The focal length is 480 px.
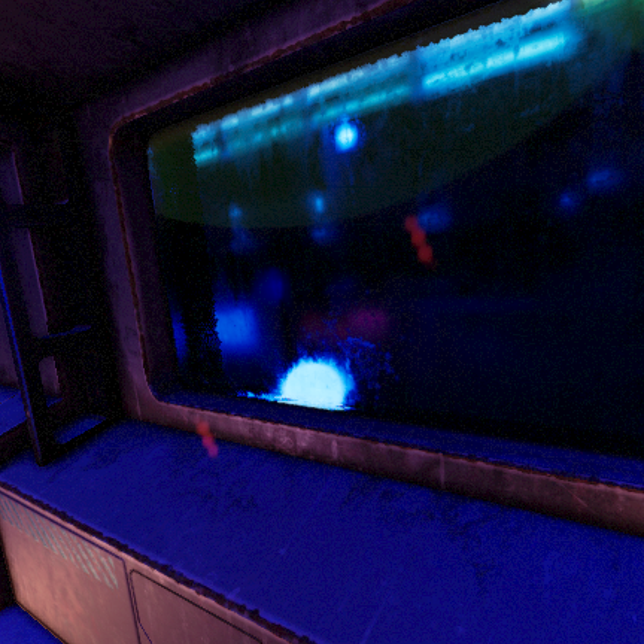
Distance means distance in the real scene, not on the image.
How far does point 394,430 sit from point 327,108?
104 cm

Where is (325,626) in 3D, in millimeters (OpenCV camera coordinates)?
(7, 694, 1040)

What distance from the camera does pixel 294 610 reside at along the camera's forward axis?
1.09 m

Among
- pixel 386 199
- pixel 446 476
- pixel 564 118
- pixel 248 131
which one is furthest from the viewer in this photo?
pixel 248 131

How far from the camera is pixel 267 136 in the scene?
1.71 meters

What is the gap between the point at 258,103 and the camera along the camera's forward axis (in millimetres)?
1713

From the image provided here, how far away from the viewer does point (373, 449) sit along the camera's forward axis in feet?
4.81

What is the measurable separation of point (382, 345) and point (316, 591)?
2.53ft

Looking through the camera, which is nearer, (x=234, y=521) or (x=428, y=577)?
(x=428, y=577)

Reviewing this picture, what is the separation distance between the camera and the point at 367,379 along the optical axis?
1646 mm

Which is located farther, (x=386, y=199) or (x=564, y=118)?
(x=386, y=199)

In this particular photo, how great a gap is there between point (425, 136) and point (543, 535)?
110 centimetres

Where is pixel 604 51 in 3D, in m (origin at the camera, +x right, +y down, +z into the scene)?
(0.63, -0.60, 1.15)

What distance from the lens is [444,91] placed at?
1357 mm

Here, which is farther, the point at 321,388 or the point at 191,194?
the point at 191,194

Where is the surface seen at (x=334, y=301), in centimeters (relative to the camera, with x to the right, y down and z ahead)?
(4, -6, 167)

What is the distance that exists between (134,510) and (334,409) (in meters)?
0.78

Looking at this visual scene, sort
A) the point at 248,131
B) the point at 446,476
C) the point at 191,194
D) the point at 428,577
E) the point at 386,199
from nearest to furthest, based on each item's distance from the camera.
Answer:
the point at 428,577 → the point at 446,476 → the point at 386,199 → the point at 248,131 → the point at 191,194

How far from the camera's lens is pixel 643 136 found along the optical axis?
1133 millimetres

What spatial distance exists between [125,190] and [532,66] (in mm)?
1553

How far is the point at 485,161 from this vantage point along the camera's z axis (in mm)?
1326

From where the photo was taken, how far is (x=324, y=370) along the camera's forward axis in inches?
68.7

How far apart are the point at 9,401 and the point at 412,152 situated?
94.3 inches
